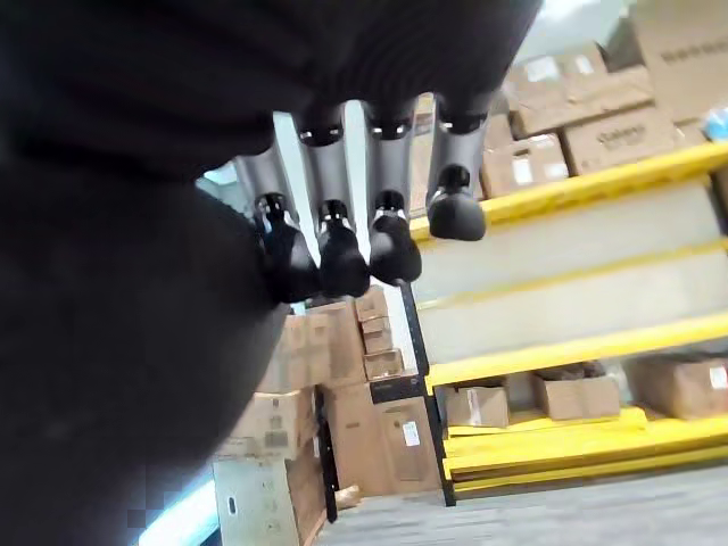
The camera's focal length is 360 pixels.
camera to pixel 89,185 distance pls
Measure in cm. 5.2 cm
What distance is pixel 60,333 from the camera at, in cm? 7.2 cm
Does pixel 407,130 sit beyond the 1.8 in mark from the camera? yes
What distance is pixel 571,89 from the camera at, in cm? 120.7 cm
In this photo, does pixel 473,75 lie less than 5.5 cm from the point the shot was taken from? no
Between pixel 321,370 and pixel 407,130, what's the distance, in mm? 1522 mm
